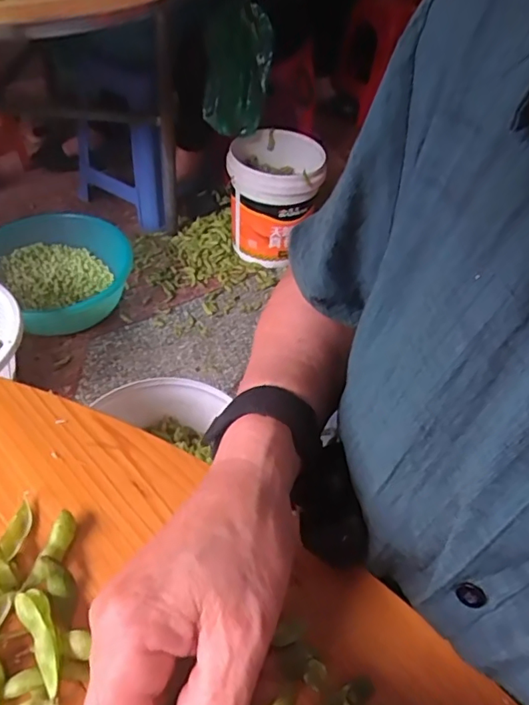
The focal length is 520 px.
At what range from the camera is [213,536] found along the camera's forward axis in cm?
20.3

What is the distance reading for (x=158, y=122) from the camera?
1602mm

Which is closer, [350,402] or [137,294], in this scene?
[350,402]

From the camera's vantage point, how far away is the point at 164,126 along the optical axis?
163.3cm

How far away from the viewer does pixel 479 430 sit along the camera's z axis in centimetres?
22.2

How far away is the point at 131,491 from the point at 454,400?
0.192 metres

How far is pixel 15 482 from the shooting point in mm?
305

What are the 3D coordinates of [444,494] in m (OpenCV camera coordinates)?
(0.081, 0.064, 0.236)

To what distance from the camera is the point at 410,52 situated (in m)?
0.238

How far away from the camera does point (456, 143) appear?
22.0cm

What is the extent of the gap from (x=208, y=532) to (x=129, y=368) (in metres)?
1.200

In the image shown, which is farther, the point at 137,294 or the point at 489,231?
the point at 137,294

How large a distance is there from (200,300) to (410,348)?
138.8cm

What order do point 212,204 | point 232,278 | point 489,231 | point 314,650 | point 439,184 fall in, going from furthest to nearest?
point 212,204 → point 232,278 → point 314,650 → point 439,184 → point 489,231

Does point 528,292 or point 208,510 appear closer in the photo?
point 528,292

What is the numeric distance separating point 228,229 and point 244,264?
214mm

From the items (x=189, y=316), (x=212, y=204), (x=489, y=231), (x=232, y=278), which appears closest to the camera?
(x=489, y=231)

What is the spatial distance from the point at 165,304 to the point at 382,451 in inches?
53.70

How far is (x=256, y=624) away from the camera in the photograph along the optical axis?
190 mm

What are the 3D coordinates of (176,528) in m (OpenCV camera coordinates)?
(-0.035, 0.071, 0.211)

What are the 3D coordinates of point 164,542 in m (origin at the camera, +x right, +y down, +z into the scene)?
(-0.039, 0.075, 0.207)

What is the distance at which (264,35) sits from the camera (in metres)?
1.687

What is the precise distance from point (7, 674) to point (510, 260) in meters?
0.278
